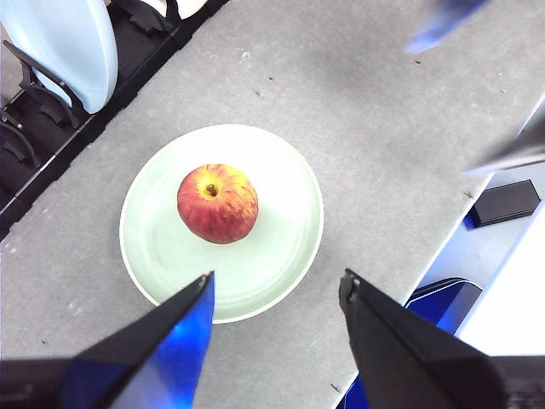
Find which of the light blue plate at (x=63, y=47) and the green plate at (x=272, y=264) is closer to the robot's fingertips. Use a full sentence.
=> Measured against the light blue plate at (x=63, y=47) and the green plate at (x=272, y=264), the gripper tips sit closer to the green plate.
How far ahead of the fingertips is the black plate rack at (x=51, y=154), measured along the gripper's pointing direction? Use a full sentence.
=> Depth-wise, along the approach, the black plate rack at (x=51, y=154) lies in front of the fingers by 31.7 cm.
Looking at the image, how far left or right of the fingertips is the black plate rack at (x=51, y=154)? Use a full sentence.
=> The arm's lateral step to align the jaws with the black plate rack at (x=51, y=154) is 25.2 cm left.
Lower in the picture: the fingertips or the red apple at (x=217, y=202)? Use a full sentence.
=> In the picture, the fingertips appear lower than the red apple at (x=217, y=202).
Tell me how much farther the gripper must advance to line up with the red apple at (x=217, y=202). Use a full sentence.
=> Measured along the approach axis, the fingertips are short of the red apple at (x=217, y=202) by 17.9 cm.
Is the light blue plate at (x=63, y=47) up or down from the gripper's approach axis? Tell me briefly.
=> The gripper should go up.
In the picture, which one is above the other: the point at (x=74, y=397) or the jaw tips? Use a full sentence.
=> In the picture, the jaw tips are above the point at (x=74, y=397).
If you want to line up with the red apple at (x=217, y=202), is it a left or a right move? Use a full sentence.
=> The red apple at (x=217, y=202) is positioned to the gripper's left.
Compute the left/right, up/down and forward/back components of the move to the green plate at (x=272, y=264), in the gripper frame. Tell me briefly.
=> You'd move 0.7 cm left, 11.3 cm down and 22.4 cm forward.
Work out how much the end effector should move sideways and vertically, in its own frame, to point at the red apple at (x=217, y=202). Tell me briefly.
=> The gripper should go 4.9 cm left and 3.3 cm down.
